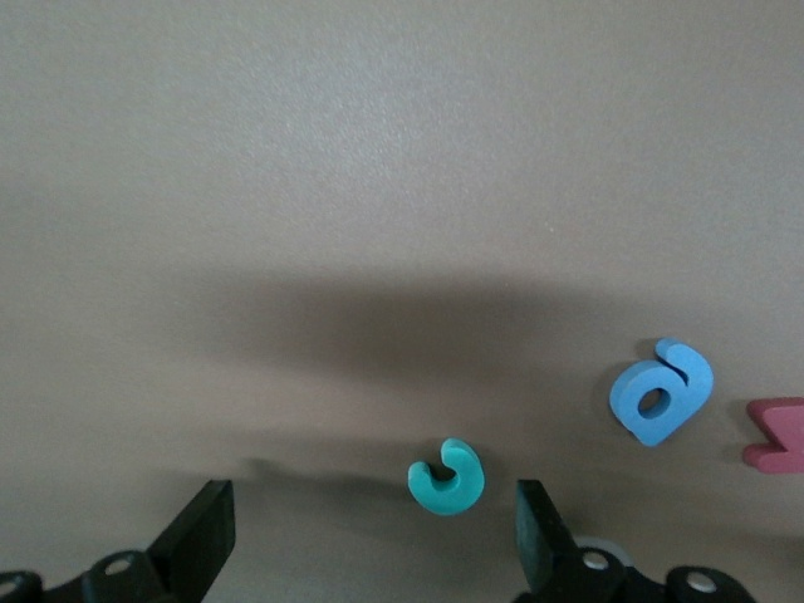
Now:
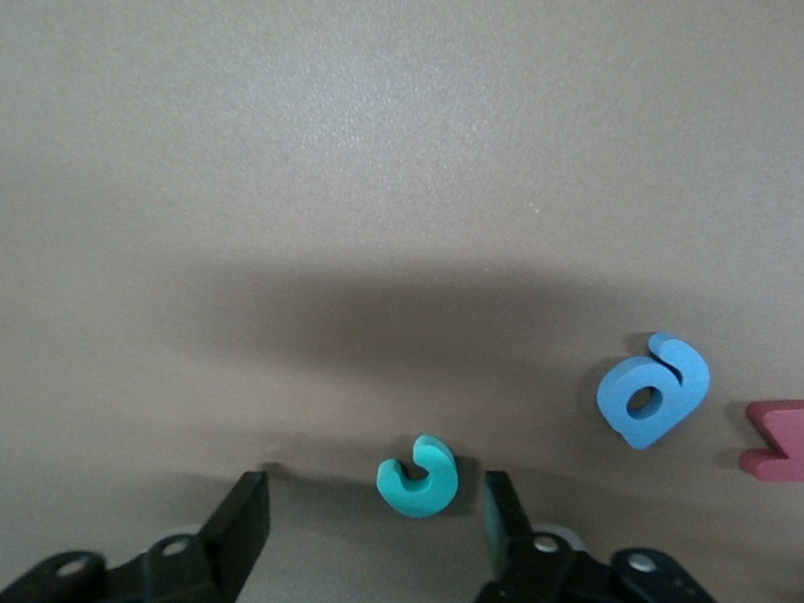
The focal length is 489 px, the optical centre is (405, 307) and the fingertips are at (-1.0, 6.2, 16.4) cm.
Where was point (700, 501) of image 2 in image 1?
[707, 494]
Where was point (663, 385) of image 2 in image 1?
[671, 386]
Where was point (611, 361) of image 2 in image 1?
[621, 365]
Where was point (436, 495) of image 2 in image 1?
[464, 494]
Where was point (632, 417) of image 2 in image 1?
[643, 417]
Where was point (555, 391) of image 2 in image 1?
[571, 394]
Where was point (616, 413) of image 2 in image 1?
[628, 414]
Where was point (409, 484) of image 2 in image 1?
[438, 484]
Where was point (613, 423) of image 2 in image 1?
[626, 423]
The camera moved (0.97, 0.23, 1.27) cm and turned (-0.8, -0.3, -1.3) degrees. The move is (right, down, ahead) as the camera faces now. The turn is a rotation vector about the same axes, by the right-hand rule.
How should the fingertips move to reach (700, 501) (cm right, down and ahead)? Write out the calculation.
In image 1: (707, 494)
Lens distortion: small
Corrected for the turn = (707, 494) rotated by (0.8, 0.3, 1.3) degrees = (705, 494)
Shift in y = 494 − 501 = -7 px, too small to triangulate
Estimated depth ≈ 16.2 cm
Right of the camera = (x − centre x) × depth ÷ focal length = (700 − 405) × 16.2 ÷ 489 = 9.8 cm
Down from the camera = (y − centre y) × depth ÷ focal length = (501 − 307) × 16.2 ÷ 489 = 6.4 cm
Offset = (right, down, depth) − fingertips = (9.8, 6.4, 16.2) − (-1.0, 6.2, 16.4) = (10.8, 0.2, -0.2) cm
Would the fingertips close on that exact spot? no
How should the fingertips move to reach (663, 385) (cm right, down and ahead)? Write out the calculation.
In image 1: (671, 386)
Lens distortion: small
Corrected for the turn = (671, 386) rotated by (0.8, 0.3, 1.3) degrees = (672, 385)
Shift in x = 672 − 663 = 9 px, too small to triangulate
Estimated depth ≈ 14.5 cm
Right of the camera = (x − centre x) × depth ÷ focal length = (663 − 405) × 14.5 ÷ 489 = 7.7 cm
Down from the camera = (y − centre y) × depth ÷ focal length = (385 − 307) × 14.5 ÷ 489 = 2.3 cm
Offset = (right, down, depth) − fingertips = (7.7, 2.3, 14.5) − (-1.0, 6.2, 16.4) = (8.7, -3.9, -1.9) cm
Would the fingertips close on that exact spot? no
